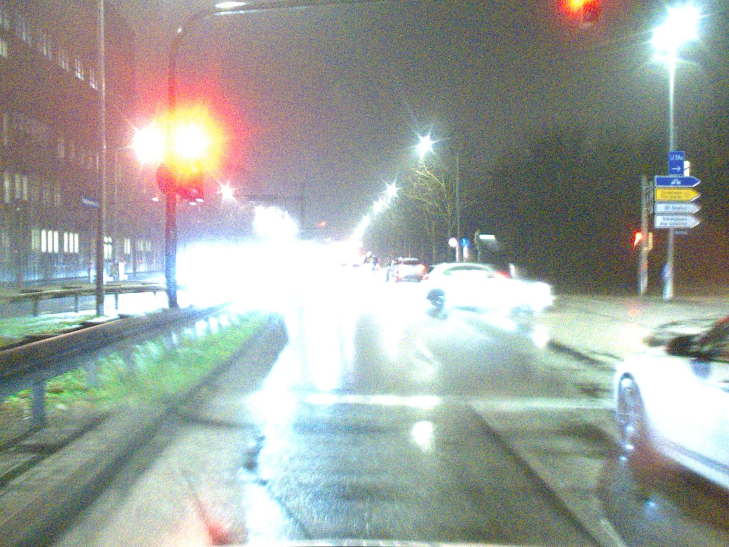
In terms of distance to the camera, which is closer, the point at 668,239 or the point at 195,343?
the point at 195,343

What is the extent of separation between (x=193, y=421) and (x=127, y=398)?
0.72 meters

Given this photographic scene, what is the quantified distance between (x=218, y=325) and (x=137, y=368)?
620 cm

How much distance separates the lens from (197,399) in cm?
813

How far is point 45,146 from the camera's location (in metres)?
60.4

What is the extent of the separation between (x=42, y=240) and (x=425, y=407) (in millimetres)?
56282

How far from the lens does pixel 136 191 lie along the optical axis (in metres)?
60.7

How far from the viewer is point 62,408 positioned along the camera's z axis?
6701 mm

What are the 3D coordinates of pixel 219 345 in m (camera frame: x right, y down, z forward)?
(-2.39, 1.13, 12.06)

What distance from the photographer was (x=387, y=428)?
23.3 ft

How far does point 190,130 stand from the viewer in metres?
12.0

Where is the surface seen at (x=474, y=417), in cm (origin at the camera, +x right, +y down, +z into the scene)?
(114, 143, 771)

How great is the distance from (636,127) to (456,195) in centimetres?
3208

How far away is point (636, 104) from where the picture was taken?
29371mm

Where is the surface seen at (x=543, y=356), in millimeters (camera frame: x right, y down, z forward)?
(3109, 1370, 12859)

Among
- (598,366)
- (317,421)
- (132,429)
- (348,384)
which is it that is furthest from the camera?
(598,366)

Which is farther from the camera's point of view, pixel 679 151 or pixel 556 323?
pixel 679 151

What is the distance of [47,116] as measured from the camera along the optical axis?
192 ft

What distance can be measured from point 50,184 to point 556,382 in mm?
57191

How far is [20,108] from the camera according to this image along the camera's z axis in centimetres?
5420

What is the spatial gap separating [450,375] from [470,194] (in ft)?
163

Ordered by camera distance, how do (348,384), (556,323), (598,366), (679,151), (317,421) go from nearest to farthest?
(317,421), (348,384), (598,366), (556,323), (679,151)

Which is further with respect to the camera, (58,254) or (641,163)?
(58,254)
